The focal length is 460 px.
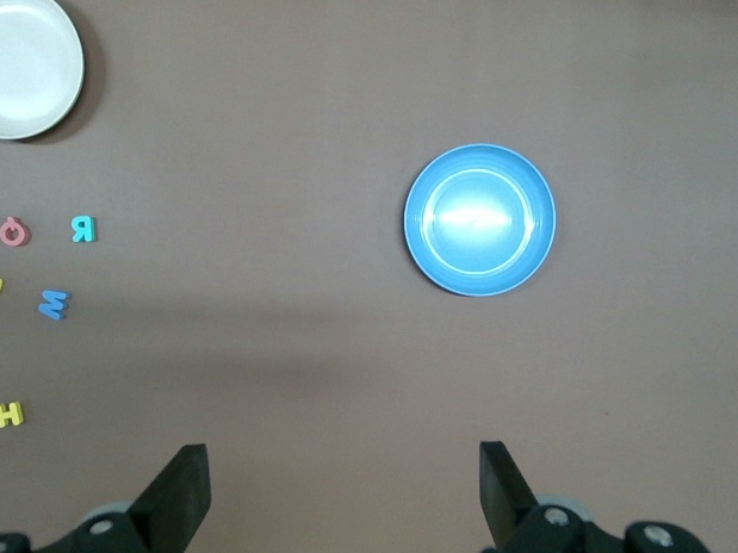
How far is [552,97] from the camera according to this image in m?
0.608

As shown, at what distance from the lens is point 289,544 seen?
0.645 m

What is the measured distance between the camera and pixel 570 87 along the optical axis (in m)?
0.607

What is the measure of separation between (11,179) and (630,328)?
34.00 inches

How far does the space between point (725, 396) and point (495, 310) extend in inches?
13.61

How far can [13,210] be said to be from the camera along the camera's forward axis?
626 millimetres

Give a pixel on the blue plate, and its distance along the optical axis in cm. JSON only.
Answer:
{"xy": [481, 221], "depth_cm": 61.3}

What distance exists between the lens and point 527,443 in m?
0.633

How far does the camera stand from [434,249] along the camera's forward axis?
0.616 meters

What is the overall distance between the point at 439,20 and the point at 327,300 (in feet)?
1.311

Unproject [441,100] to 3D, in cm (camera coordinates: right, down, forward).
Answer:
(9.6, -23.3, 61.1)

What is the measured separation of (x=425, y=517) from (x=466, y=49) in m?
0.643

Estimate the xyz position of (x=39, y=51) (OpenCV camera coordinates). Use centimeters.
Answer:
(-43.2, -29.5, 61.0)

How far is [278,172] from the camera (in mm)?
619

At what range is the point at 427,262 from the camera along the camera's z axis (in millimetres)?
607
